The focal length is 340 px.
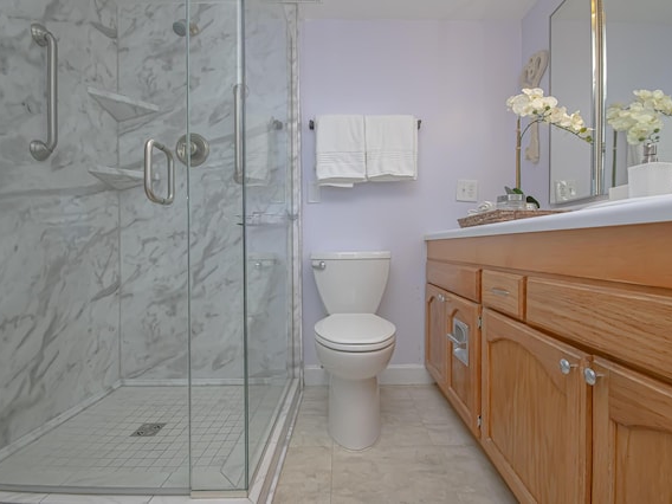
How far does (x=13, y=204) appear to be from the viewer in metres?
1.26

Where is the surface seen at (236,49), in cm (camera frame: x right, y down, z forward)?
(-29, -60, 100)

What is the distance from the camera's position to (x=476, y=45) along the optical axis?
1814 mm

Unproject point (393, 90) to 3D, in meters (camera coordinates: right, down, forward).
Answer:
(0.32, -0.88, 1.82)

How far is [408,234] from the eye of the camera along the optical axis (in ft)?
6.05

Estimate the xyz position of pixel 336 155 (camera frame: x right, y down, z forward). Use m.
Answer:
(0.01, -0.49, 1.72)

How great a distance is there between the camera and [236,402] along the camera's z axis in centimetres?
101

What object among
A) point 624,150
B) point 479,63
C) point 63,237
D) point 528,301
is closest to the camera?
point 528,301

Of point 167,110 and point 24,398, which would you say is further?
point 167,110

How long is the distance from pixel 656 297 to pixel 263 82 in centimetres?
126

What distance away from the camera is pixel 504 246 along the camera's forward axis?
3.13ft

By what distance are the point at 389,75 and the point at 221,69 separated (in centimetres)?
104

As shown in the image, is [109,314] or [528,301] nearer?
[528,301]

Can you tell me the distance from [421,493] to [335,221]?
125 cm

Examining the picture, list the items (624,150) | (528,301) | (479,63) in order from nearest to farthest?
(528,301)
(624,150)
(479,63)

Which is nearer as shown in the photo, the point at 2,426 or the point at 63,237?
the point at 2,426

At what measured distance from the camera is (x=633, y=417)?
0.52 metres

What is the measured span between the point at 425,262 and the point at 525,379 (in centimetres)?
105

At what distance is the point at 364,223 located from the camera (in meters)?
1.84

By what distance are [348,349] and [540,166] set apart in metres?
1.36

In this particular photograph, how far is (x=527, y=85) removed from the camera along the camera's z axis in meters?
1.74

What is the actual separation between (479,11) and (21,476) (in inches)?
105

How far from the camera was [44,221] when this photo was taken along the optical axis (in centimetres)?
138
